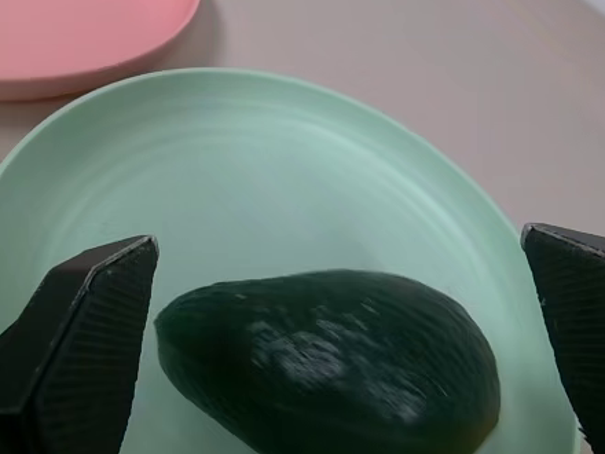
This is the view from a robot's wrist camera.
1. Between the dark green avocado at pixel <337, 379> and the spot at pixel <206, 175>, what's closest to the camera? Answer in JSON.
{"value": "dark green avocado at pixel <337, 379>"}
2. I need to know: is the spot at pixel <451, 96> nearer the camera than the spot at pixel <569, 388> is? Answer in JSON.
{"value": false}
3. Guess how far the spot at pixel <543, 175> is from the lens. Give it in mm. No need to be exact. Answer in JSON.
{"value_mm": 285}
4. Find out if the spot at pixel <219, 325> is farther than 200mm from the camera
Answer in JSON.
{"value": false}
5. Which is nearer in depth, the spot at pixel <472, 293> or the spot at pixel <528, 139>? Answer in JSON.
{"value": "spot at pixel <472, 293>"}
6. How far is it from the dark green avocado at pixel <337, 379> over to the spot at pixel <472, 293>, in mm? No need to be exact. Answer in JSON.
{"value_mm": 104}
